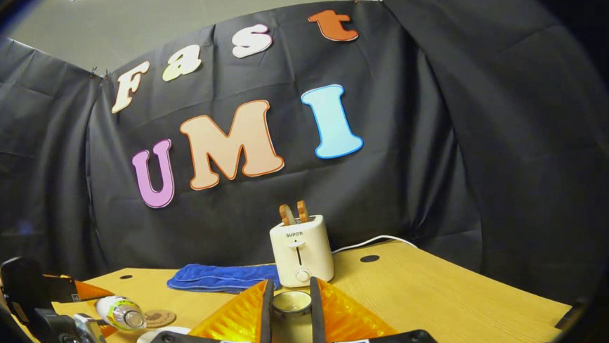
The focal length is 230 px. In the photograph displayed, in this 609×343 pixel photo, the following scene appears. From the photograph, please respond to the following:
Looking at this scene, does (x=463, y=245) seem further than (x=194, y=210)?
No

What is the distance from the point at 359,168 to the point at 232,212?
0.505 m

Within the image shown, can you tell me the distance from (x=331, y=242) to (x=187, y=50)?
141.7 cm

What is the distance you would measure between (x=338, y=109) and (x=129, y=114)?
1.118 meters

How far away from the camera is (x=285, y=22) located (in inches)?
40.60

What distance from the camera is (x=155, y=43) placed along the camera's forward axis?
3.708 feet

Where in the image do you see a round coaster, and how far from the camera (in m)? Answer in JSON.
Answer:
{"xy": [159, 317], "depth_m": 0.309}

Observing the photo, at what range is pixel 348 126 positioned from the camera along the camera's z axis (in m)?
0.818

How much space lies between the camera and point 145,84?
99.3 centimetres

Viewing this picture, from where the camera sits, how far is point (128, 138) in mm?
907

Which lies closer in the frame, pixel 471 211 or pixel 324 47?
pixel 471 211

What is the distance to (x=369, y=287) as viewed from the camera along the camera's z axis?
409mm

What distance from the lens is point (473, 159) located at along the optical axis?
0.601 metres

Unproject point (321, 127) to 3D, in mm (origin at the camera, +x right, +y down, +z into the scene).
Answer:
(65, -191, 844)

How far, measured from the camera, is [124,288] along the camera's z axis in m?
0.468

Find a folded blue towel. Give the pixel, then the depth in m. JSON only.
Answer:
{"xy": [221, 276], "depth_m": 0.527}

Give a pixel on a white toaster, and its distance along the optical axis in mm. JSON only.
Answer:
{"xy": [302, 251], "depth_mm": 474}

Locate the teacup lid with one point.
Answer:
(291,306)

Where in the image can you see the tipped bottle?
[121,312]

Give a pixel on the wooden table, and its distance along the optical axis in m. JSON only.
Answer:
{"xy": [439, 304], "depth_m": 0.254}

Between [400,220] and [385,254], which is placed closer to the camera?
[385,254]

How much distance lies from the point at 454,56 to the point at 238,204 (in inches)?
41.74

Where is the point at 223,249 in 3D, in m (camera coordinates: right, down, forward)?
(-0.320, 0.349, 0.803)
